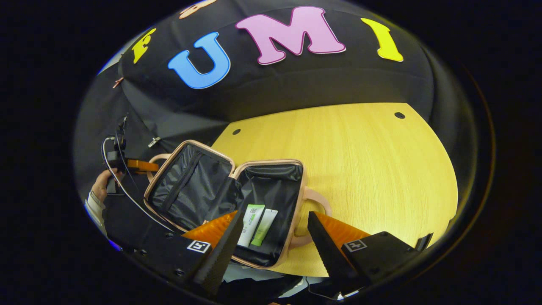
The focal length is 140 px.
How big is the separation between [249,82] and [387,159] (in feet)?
2.182

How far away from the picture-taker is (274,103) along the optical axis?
0.663m

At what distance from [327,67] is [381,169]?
48.9cm

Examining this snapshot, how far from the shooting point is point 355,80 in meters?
0.431

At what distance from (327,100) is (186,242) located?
736 millimetres

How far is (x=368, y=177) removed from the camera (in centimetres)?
31.0

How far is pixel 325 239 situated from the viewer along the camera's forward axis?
0.280 feet

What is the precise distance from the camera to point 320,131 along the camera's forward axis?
1.748 feet

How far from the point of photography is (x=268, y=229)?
294 mm

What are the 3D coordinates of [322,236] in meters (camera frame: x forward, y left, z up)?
(0.092, -0.045, -0.079)

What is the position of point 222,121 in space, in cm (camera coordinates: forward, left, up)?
(86.0, 33.5, 27.2)

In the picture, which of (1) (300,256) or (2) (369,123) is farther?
(2) (369,123)

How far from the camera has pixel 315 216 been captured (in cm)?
12.9

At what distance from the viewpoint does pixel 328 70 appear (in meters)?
0.429

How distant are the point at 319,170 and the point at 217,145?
660 mm

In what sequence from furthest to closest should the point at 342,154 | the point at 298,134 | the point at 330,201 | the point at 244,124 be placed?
the point at 244,124
the point at 298,134
the point at 342,154
the point at 330,201

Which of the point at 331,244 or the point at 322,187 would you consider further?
the point at 322,187

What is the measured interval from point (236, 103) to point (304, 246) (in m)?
0.763

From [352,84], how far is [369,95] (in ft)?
0.412

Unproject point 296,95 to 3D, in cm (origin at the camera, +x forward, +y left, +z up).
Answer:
(59.5, -12.4, 33.7)

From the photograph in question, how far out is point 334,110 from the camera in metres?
0.602

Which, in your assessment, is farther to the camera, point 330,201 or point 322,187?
point 322,187

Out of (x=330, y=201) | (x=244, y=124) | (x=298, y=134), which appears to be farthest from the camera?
(x=244, y=124)
